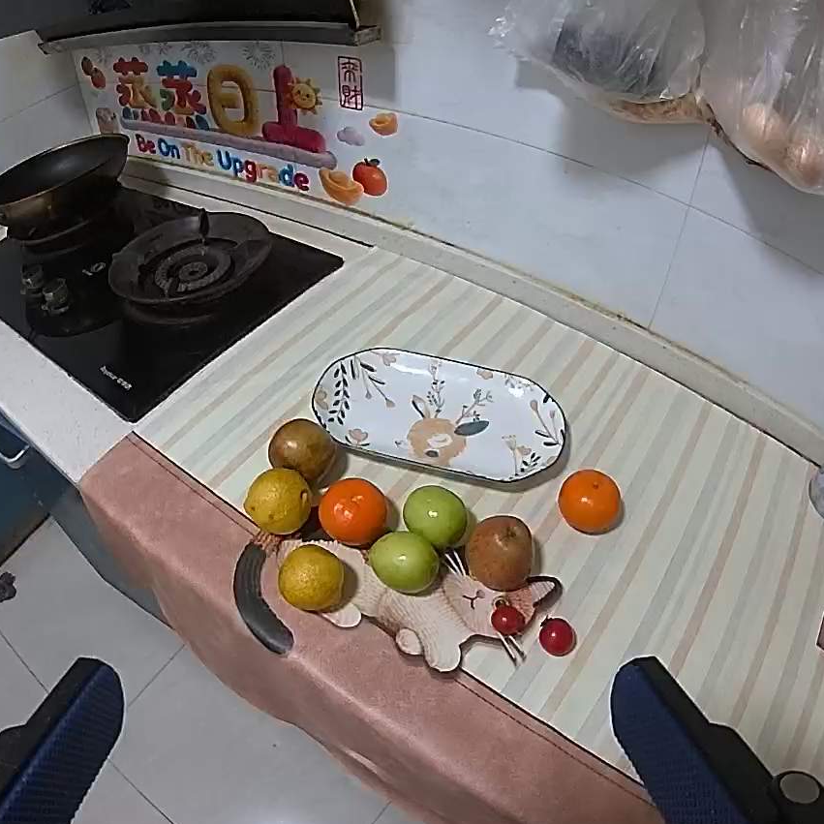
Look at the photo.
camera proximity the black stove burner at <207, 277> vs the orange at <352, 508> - the orange
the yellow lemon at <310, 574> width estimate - 0.058 m
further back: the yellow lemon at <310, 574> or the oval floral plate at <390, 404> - the oval floral plate
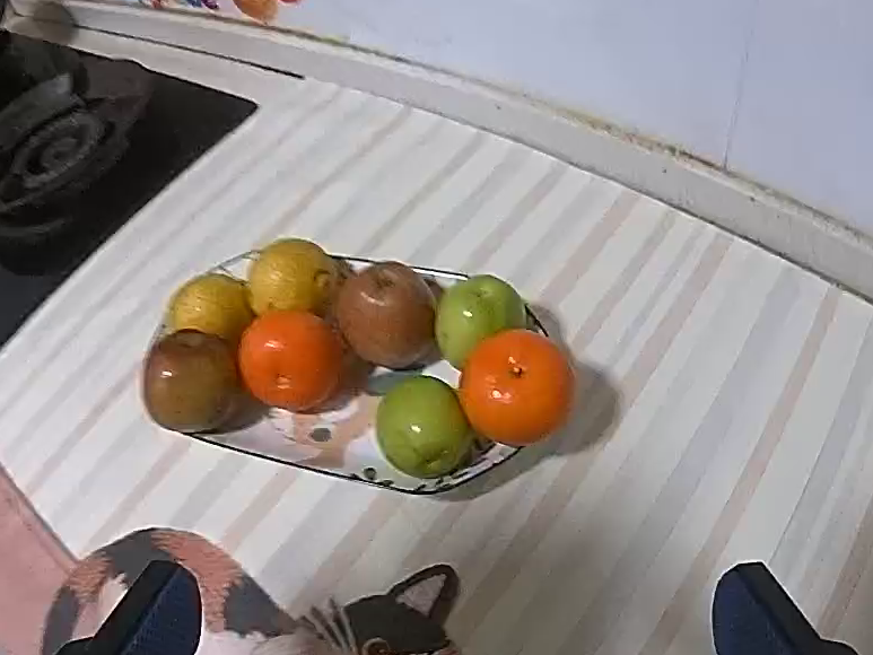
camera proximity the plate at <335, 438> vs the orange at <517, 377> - the orange
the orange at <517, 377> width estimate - 0.060 m
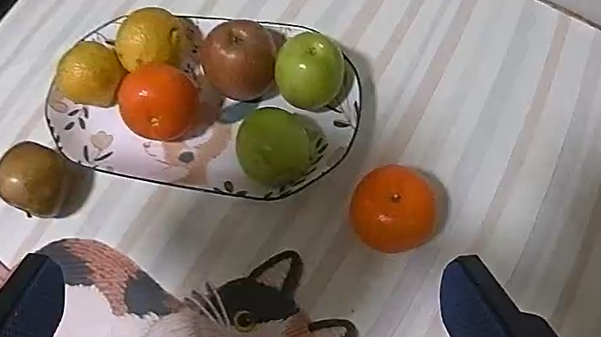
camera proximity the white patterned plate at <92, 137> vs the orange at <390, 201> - the orange
